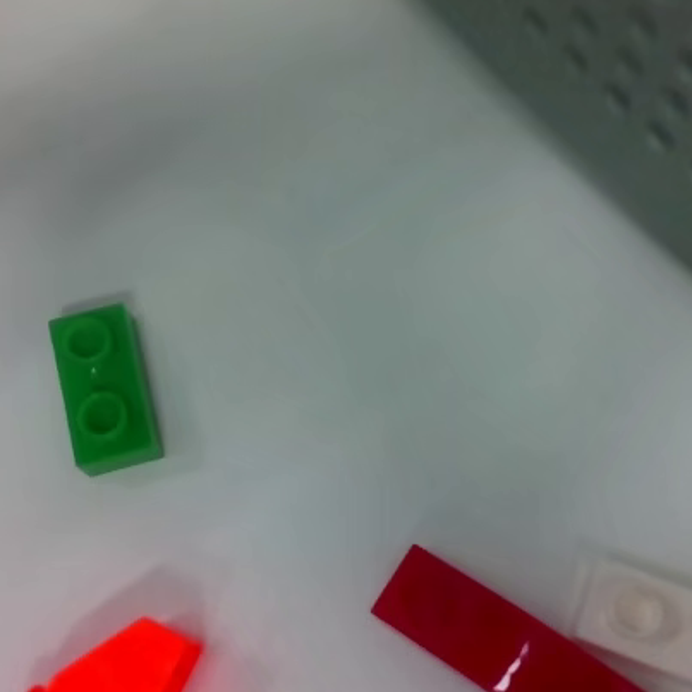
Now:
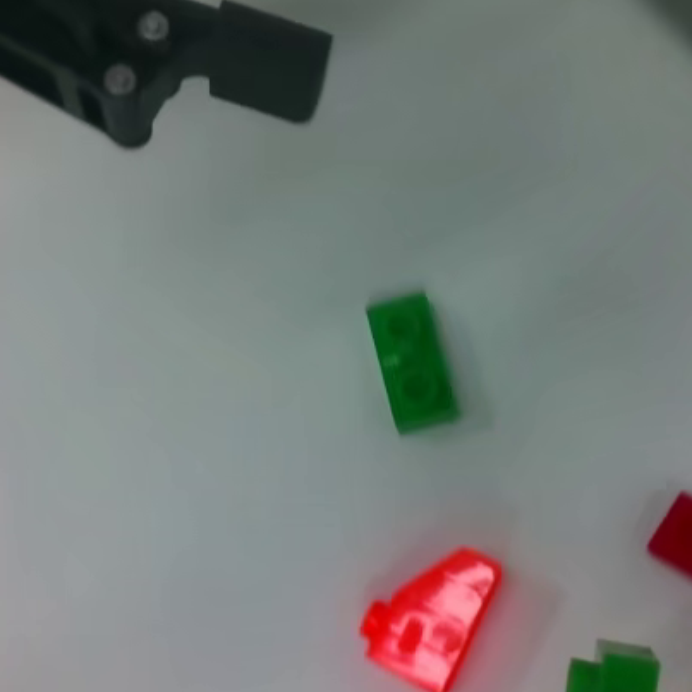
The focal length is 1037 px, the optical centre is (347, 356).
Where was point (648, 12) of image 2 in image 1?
out of view
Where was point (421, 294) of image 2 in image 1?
[119, 305]
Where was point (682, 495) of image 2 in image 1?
[414, 549]
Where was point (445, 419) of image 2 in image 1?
[141, 459]
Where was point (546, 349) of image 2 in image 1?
[271, 372]
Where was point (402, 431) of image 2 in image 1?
[85, 472]
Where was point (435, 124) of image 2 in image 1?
[152, 101]
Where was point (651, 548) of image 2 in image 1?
[375, 612]
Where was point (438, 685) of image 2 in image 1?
out of view
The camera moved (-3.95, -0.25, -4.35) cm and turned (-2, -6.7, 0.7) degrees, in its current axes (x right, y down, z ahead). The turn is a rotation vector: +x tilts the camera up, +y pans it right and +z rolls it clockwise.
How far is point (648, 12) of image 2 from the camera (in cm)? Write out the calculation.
In image 1: out of view, so can't triangulate
Estimated depth ≈ 26.9 cm
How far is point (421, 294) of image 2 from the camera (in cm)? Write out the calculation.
In image 1: (119, 305)
Lens distortion: small
Corrected for the turn = (119, 305) rotated by (2, 6.7, -0.7) degrees = (242, 272)
Disparity in x = 242 - 421 = -179 px
Pixels from centre = 242 - 347 = -105 px
Depth = (focal length * move right - pixels from centre * move ahead) / disparity = (1037 * (-3.95) - (-105) * (-4.35)) / (-179) = (-4096.15 - 456.75) / (-179) = -4552.9 / (-179) = 25.4 cm
